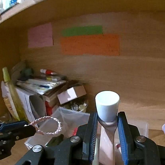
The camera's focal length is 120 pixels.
Question: How far from the camera would you say the bin near x=68, y=114 is?
Answer: 0.356 m

Question: From the camera's viewpoint, is the spot at pixel x=24, y=25 closer in than the spot at pixel x=94, y=41?
Answer: no

Question: How far does the spot at pixel x=42, y=41 lie from the point of view of this shot?
Answer: 0.444 m

Question: camera to the spot at pixel x=77, y=94 distance pls
Answer: 0.378 m

Question: Estimate the real-world distance between the bin near x=68, y=114 and the spot at pixel x=59, y=112.
Answer: 0.027 m

Question: Measure the straight-line distance from the spot at pixel x=77, y=94 to the spot at pixel x=6, y=69.
Answer: 0.252 m

Question: How far is the spot at pixel x=42, y=41 to the spot at pixel x=11, y=87?
Answer: 0.207 m

Question: Guess how far the spot at pixel x=11, y=87 is from the lens.
Answer: 0.364 m

